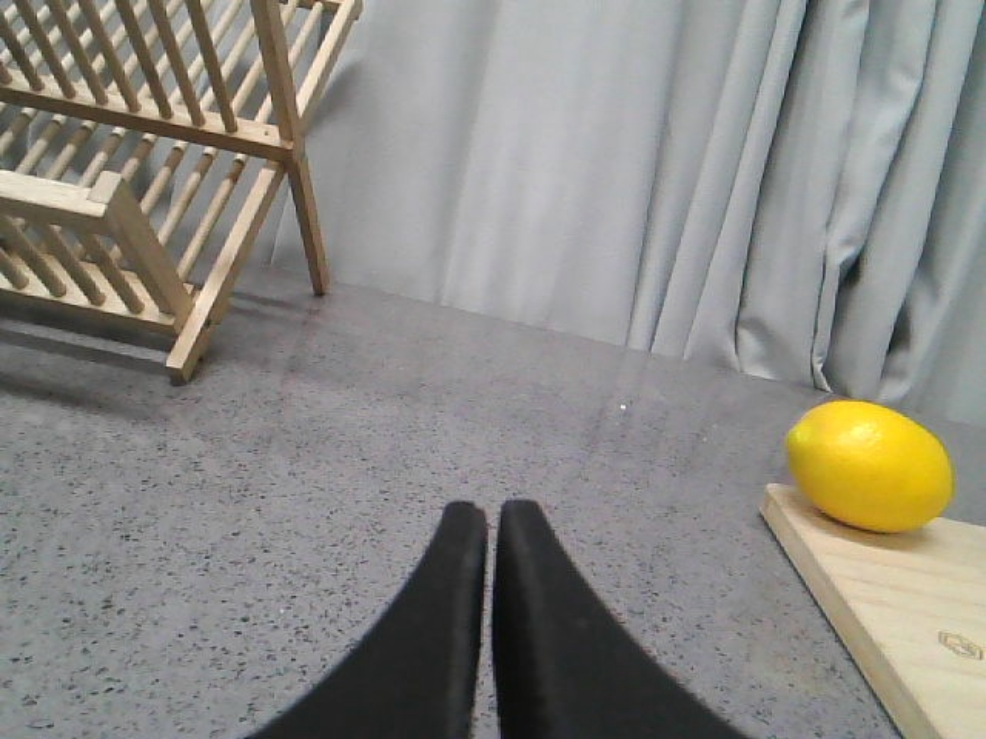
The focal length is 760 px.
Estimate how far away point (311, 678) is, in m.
0.246
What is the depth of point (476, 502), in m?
0.384
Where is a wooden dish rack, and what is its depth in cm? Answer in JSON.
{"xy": [145, 116], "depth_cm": 52.0}
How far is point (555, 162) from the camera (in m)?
0.747
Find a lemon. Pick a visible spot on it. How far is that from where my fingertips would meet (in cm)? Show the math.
Where the fingertips would meet: at (491, 554), depth ≈ 11.6 cm
Lemon: at (868, 465), depth ≈ 37.5 cm
Ahead = object depth − fingertip depth = 37.5 − 11.6 = 25.9 cm
Right of the fingertips ≈ 18.4 cm
Down from the fingertips ≈ 2.9 cm
Total distance = √(ahead² + right² + down²) = √(25.9² + 18.4² + 2.9²) = 31.9 cm
